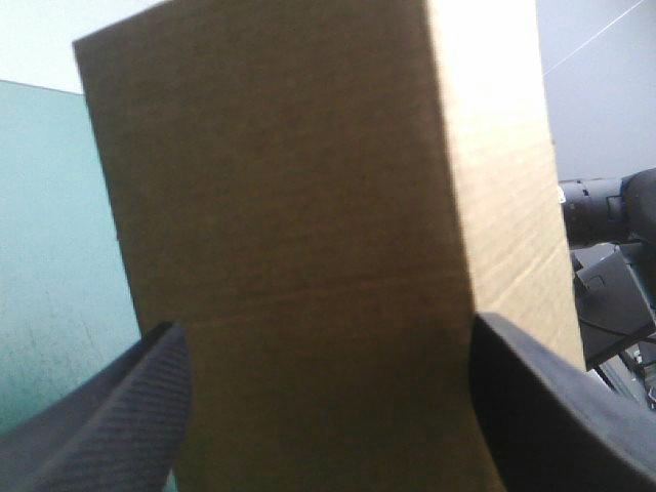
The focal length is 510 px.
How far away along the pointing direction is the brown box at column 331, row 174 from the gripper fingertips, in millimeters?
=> Around 17 mm to go.
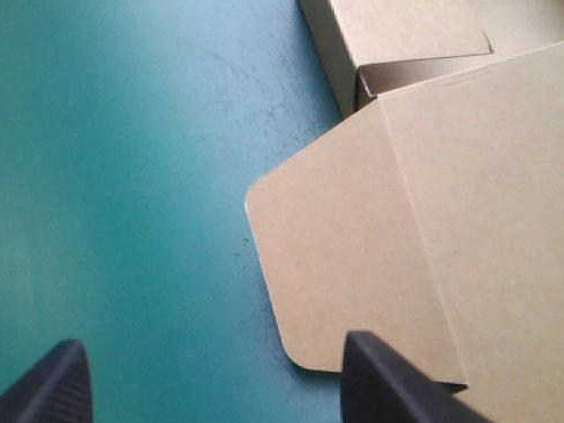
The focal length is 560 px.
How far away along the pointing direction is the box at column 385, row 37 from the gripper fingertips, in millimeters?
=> Around 272 mm to go.
